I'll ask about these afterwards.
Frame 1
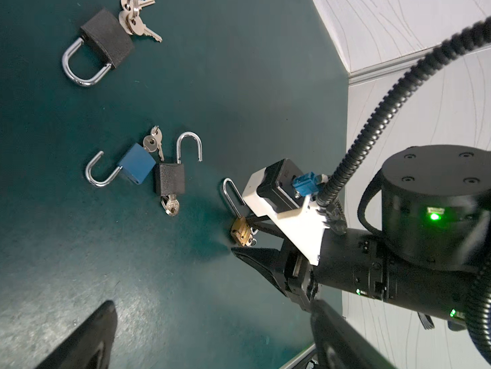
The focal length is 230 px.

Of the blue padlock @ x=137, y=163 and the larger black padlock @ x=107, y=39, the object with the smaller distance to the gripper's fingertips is the blue padlock.
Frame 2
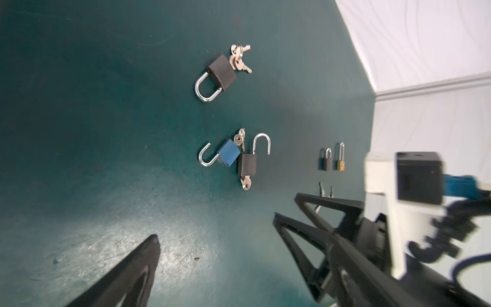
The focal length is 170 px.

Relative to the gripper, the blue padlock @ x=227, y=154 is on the left.
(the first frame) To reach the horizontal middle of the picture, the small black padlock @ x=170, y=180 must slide right.
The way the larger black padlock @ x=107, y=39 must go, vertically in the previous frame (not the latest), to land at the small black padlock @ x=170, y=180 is down.
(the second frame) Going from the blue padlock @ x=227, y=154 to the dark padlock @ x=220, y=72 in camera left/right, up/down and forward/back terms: 7 mm left, 92 mm up and 12 mm back.
